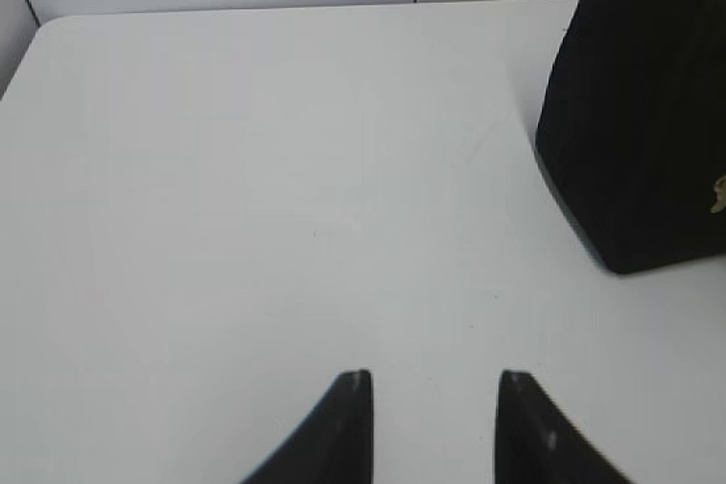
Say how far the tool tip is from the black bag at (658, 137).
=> 30.3 centimeters
